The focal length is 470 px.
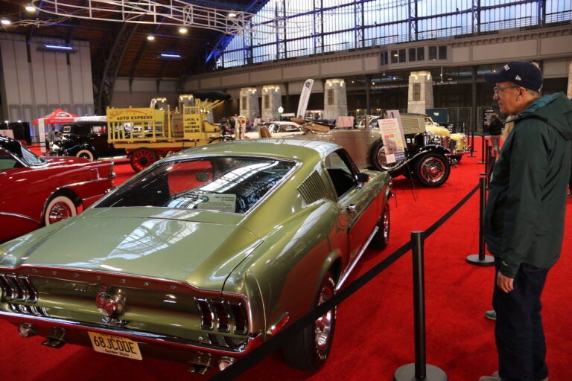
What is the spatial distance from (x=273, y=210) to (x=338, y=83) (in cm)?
3477

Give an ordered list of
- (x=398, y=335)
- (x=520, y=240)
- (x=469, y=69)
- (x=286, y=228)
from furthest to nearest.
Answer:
(x=469, y=69) → (x=398, y=335) → (x=286, y=228) → (x=520, y=240)

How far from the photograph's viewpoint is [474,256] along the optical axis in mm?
5418

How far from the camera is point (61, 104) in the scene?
36844 mm

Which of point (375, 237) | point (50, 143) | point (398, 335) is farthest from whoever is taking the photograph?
point (50, 143)

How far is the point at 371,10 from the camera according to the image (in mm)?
34938

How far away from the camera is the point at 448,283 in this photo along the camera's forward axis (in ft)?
15.4

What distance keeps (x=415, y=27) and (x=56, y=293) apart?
3455cm

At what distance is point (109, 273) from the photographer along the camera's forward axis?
7.95 feet

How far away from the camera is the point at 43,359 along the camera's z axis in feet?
11.1

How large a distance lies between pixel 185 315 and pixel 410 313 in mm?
2289

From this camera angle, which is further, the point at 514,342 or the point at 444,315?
the point at 444,315

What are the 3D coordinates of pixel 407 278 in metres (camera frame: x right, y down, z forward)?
(1.26, 0.92, 4.88)

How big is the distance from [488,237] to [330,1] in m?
37.3

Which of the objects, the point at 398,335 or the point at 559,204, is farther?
the point at 398,335

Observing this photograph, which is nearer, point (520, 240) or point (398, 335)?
point (520, 240)

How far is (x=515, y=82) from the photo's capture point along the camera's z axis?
2.41 metres

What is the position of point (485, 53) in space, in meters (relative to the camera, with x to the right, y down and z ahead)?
(12.86, -8.84, 30.25)

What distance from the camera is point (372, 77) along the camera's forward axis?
36625mm

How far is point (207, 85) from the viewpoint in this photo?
4591 centimetres

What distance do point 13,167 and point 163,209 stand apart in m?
3.97

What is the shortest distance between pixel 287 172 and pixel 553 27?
1198 inches

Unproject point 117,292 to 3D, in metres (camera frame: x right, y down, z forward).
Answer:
(-0.89, 0.54, 2.49)
